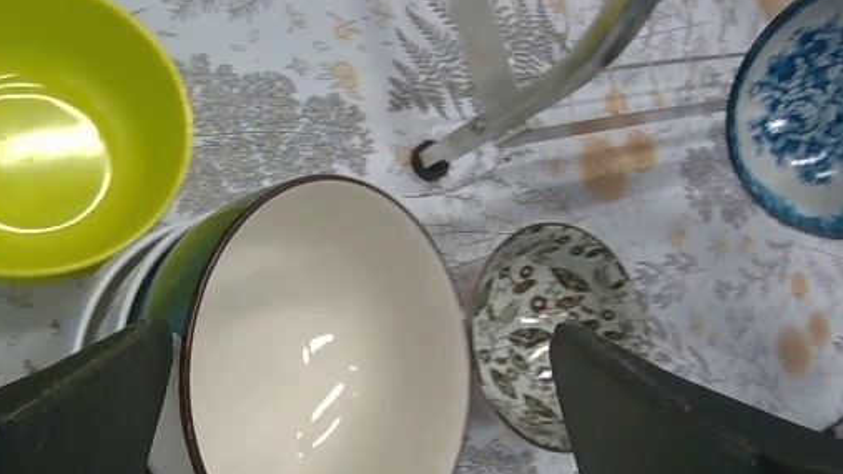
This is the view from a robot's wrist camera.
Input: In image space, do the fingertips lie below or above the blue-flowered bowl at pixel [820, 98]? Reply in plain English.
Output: In the image, the fingertips are below the blue-flowered bowl at pixel [820, 98].
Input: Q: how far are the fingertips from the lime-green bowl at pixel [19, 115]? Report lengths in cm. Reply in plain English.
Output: approx 19.1 cm
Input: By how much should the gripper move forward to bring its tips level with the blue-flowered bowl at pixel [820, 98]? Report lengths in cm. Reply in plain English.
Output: It's 17.4 cm.
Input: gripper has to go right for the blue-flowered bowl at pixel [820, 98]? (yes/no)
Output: yes
